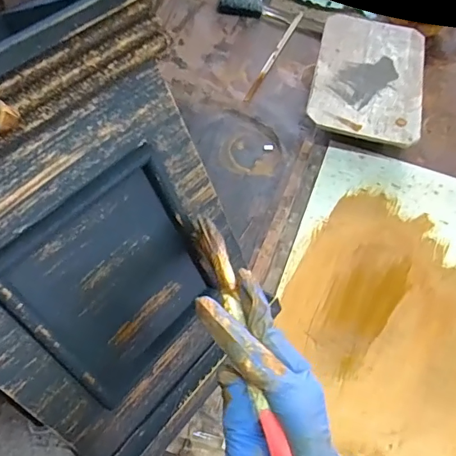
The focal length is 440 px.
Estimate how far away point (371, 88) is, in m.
0.654
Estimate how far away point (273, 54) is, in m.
0.737
